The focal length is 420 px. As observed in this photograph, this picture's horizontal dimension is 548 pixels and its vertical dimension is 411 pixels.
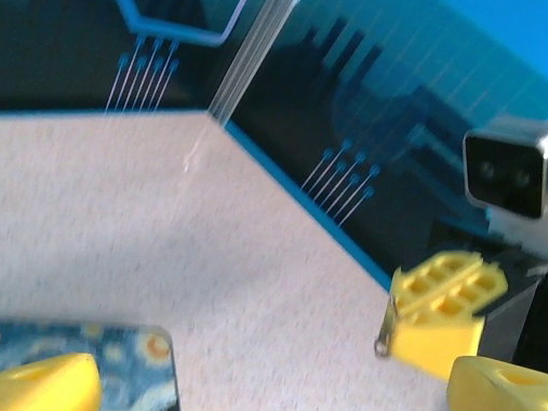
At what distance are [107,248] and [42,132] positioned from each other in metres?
0.21

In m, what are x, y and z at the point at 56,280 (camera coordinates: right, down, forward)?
(-0.222, 0.077, 0.422)

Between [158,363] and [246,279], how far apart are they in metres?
0.26

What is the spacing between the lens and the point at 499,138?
19.9 cm

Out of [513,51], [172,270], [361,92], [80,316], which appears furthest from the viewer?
[361,92]

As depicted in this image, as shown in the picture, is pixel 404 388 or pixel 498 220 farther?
pixel 404 388

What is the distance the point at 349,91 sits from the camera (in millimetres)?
793

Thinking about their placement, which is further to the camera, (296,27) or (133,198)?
(296,27)

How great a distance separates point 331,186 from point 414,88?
238 mm

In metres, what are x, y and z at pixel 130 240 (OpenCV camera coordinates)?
(-0.178, 0.044, 0.517)

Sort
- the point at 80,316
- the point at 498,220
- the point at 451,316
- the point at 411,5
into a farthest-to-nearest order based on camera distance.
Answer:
the point at 411,5
the point at 80,316
the point at 498,220
the point at 451,316

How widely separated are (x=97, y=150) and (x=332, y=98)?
0.44 metres

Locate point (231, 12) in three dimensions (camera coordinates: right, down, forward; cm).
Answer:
(-7.6, -34.8, 77.0)

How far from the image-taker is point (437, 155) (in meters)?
0.73

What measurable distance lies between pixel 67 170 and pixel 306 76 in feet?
1.59

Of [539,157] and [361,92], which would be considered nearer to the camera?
[539,157]

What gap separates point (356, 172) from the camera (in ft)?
2.67

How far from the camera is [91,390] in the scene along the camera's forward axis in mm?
89

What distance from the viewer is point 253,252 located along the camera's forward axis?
63.1 centimetres

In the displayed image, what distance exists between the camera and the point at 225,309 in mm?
516

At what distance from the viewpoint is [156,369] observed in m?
0.33

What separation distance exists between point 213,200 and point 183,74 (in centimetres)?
27.6

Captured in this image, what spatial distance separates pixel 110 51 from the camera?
0.64m
